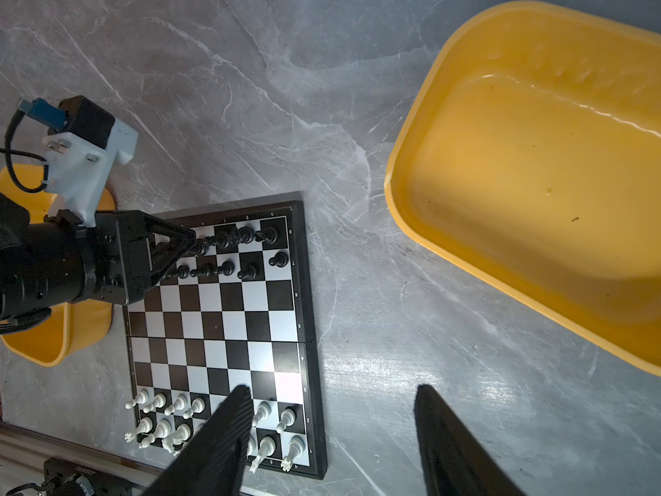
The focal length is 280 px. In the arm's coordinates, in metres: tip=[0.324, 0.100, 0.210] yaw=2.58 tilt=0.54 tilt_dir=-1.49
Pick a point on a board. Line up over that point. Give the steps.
Board: at (222, 331)
Going straight down, the gripper lands at: (396, 285)
Gap right in the image ~ -0.201 m
Gap up in the image ~ -0.062 m
Image right, in the arm's axes = (cos(yaw), sin(yaw)) = (cos(2.58), sin(2.58)) = (-0.846, 0.533)
Image up, in the arm's axes = (-sin(yaw), cos(yaw)) = (-0.533, -0.846)
Move = gap right * image right + gap up * image up = -0.201 * (-0.846, 0.533) + (-0.062) * (-0.533, -0.846) = (0.203, -0.055) m
Target = tip + move = (0.324, 0.100) + (0.203, -0.055) = (0.527, 0.045) m
Length of the move = sqrt(0.203**2 + (-0.055)**2) = 0.210 m
Lined up to begin with (within 0.02 m)? 0.210 >= 0.02, so no
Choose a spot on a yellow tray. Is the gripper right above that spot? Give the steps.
Yellow tray: at (563, 178)
Going straight down, the gripper lands at: (396, 285)
Gap right in the image ~ 0.136 m
Gap up in the image ~ 0.092 m
Image right, in the arm's axes = (cos(yaw), sin(yaw)) = (cos(2.58), sin(2.58)) = (-0.846, 0.533)
Image up, in the arm's axes = (-sin(yaw), cos(yaw)) = (-0.533, -0.846)
Move = gap right * image right + gap up * image up = 0.136 * (-0.846, 0.533) + 0.092 * (-0.533, -0.846) = (-0.164, -0.005) m
Target = tip + move = (0.324, 0.100) + (-0.164, -0.005) = (0.160, 0.095) m
Length of the move = sqrt((-0.164)**2 + (-0.005)**2) = 0.164 m
Lined up (within 0.02 m)? 0.164 >= 0.02, so no
